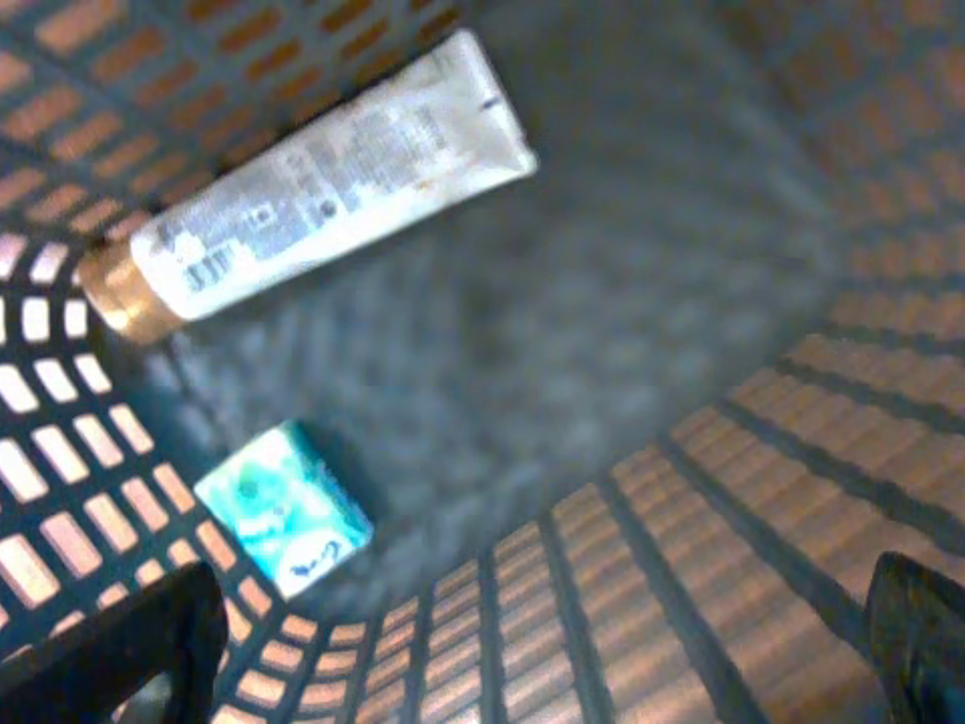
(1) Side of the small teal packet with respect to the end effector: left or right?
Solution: left
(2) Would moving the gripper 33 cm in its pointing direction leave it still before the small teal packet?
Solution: no
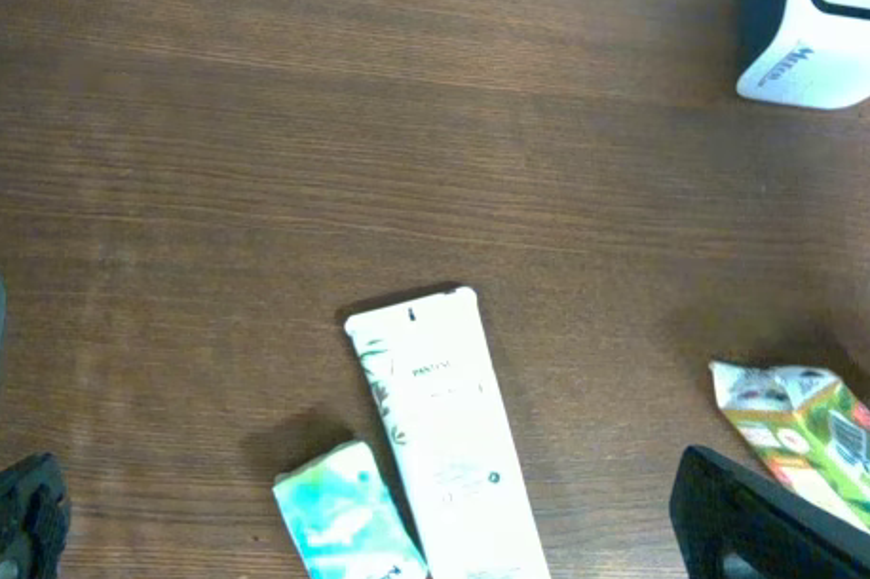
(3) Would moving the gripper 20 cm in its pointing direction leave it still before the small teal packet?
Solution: no
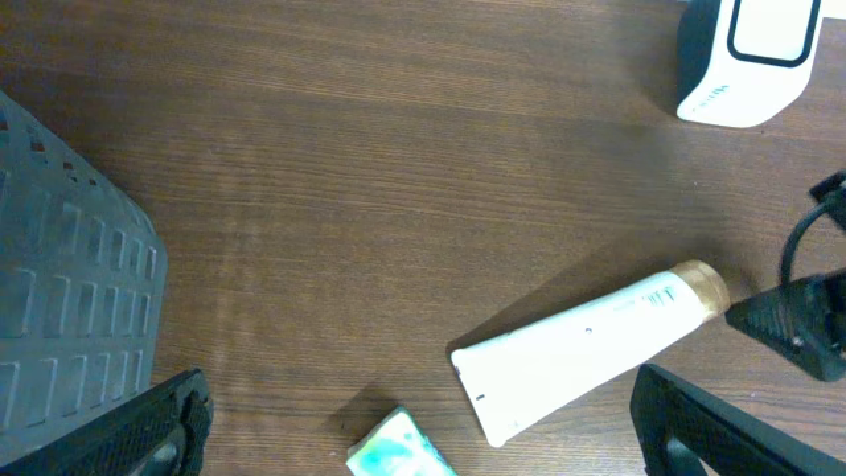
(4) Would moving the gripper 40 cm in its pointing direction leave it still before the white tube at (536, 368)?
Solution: no
